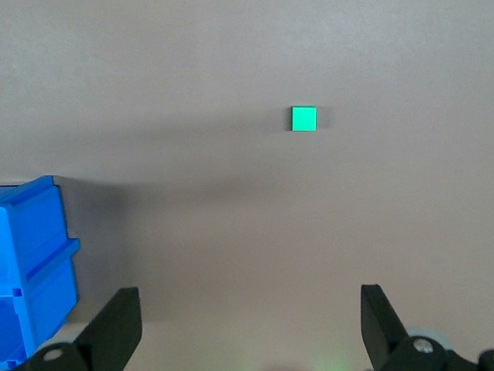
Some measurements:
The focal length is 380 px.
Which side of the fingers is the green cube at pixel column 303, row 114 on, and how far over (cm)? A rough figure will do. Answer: 5 centimetres right to line up with the green cube at pixel column 303, row 114.
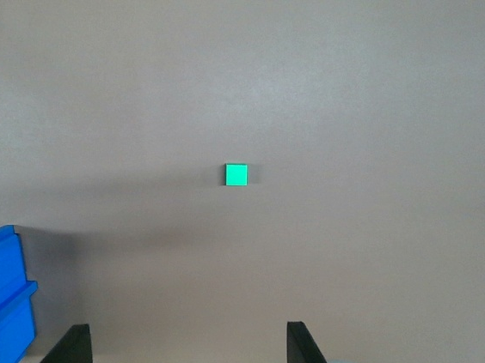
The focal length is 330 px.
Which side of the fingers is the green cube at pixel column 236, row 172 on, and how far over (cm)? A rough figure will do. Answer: 5 centimetres right to line up with the green cube at pixel column 236, row 172.
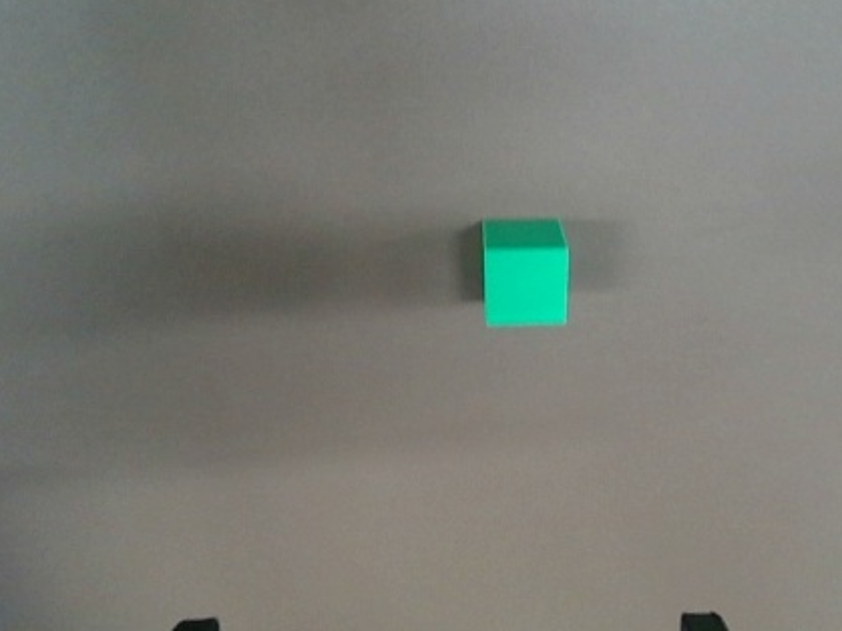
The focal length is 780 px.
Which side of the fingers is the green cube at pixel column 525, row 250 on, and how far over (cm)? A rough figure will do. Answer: 2 centimetres right to line up with the green cube at pixel column 525, row 250.
